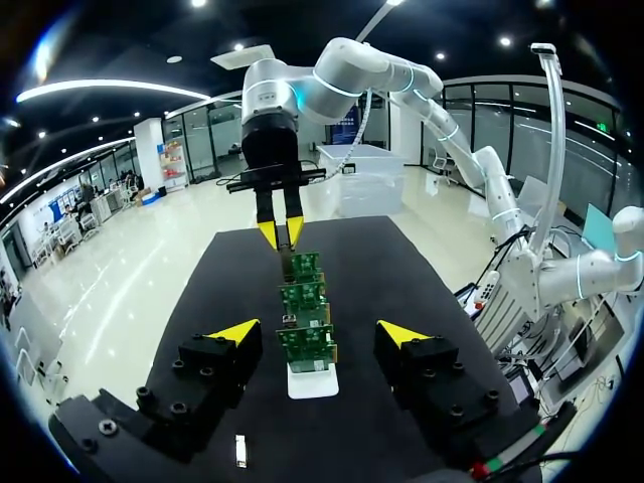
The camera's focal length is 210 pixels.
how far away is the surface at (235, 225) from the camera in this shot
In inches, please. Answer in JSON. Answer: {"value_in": 105.4}
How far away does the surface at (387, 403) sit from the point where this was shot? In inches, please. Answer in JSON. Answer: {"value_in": 9.9}
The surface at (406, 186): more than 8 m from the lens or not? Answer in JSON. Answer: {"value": false}
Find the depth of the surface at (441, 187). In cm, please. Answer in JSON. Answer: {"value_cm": 389.7}
